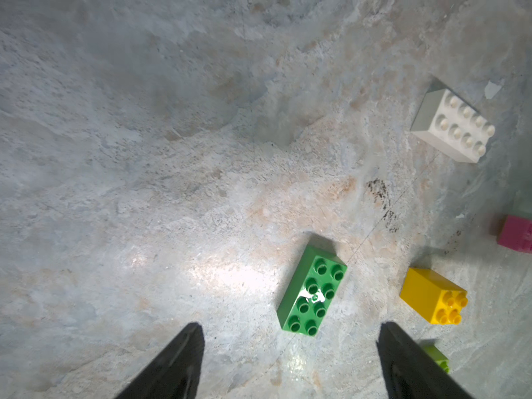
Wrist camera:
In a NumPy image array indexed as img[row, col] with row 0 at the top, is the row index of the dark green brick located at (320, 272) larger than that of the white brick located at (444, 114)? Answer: yes
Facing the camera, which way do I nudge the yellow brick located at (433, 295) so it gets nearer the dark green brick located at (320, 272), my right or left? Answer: right
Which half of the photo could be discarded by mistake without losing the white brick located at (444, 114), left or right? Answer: left
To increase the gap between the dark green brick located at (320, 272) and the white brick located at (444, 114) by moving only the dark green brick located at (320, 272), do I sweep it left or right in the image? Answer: left
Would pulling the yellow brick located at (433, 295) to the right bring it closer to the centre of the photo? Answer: no
